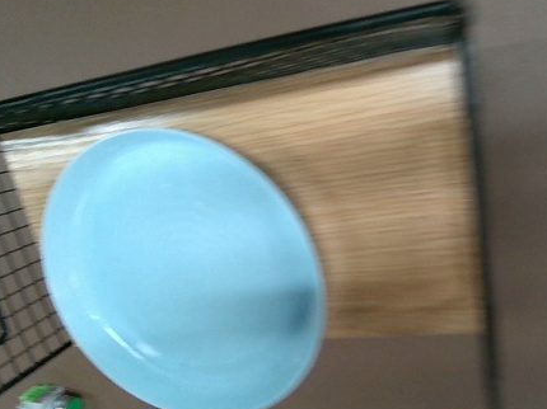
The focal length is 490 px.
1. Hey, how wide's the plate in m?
0.190 m
